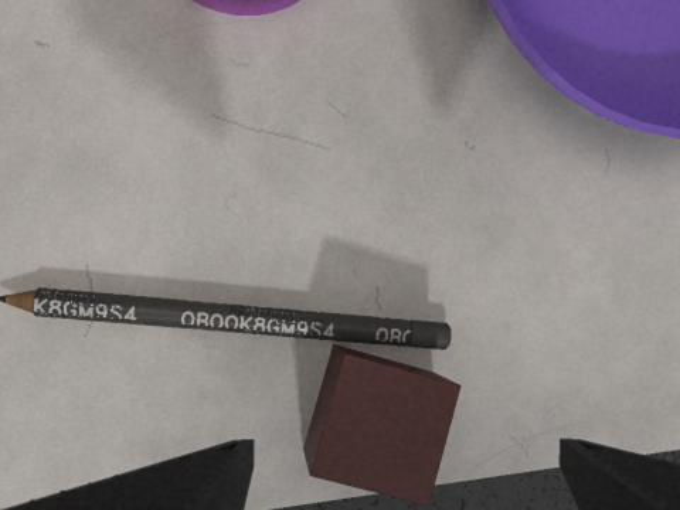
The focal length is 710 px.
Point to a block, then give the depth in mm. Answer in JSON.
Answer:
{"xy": [380, 425], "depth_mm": 203}

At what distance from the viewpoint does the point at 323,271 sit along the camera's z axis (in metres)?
0.240

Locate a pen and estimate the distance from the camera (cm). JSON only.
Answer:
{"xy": [230, 318], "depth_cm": 22.7}

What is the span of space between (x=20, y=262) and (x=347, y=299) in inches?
4.12

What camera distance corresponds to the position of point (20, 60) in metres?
0.233

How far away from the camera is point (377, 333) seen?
0.760 ft

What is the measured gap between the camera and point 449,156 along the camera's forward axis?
246mm

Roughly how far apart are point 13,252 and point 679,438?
23.5cm

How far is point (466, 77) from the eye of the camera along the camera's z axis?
0.815 feet

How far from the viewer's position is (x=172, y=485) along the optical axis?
0.116 metres

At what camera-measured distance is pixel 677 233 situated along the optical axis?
254 mm

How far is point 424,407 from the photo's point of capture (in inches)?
8.07

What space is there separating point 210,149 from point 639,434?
0.589 ft

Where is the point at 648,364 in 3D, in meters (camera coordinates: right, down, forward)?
(0.111, 0.039, 0.250)

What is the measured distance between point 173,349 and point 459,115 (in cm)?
12.5

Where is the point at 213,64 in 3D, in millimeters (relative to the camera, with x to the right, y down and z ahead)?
(-42, -64, 239)
